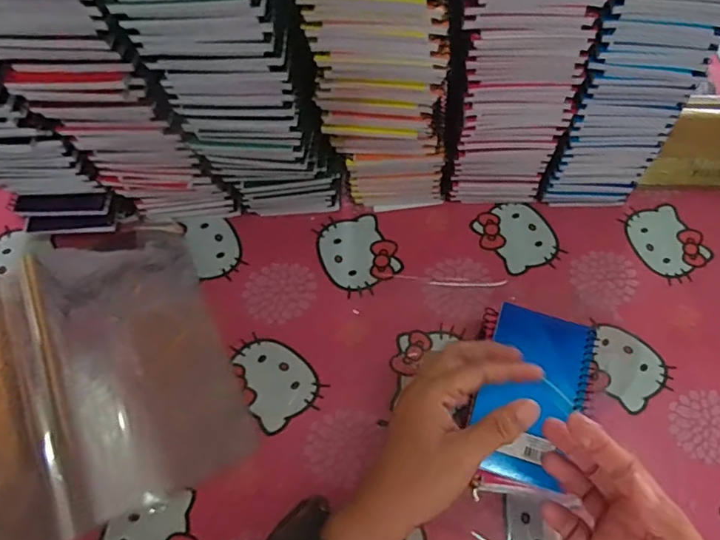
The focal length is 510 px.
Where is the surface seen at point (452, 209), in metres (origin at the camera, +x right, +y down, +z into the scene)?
(0.098, -0.064, 0.529)

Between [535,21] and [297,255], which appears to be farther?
[297,255]

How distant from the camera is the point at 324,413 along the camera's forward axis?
0.468m

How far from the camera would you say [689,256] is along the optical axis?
0.477 metres

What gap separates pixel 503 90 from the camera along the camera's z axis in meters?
0.385

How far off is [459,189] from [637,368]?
9.55 inches

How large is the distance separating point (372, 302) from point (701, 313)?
0.322m

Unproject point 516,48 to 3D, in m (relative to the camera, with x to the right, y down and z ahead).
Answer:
(0.112, -0.158, 0.349)

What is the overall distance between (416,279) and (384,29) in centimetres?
24.2

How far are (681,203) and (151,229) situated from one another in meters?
0.553

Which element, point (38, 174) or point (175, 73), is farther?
point (38, 174)

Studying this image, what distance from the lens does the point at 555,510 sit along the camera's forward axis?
311mm

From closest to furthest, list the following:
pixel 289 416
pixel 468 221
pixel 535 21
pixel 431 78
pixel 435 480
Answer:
1. pixel 435 480
2. pixel 535 21
3. pixel 431 78
4. pixel 289 416
5. pixel 468 221

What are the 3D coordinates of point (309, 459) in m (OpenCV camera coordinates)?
(-0.039, 0.161, 0.455)

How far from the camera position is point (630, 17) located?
1.082 ft

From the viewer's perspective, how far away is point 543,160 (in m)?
0.453

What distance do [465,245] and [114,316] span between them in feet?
1.138

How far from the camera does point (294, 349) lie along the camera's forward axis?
497mm

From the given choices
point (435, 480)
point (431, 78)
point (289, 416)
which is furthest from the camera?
point (289, 416)

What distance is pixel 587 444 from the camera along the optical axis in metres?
0.281

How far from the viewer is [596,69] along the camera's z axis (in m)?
0.366

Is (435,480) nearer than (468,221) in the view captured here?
Yes

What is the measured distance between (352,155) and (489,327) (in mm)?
197
